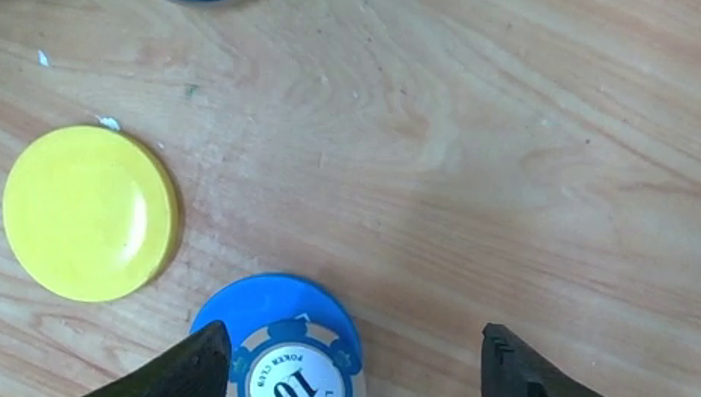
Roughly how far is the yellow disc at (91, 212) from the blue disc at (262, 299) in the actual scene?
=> 54 millimeters
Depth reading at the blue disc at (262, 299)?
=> 182 millimeters
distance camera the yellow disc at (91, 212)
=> 186 millimeters
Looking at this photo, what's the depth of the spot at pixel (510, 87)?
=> 175 millimeters
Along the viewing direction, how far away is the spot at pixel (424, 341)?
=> 182 millimeters
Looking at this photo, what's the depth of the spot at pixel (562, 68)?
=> 173 millimeters
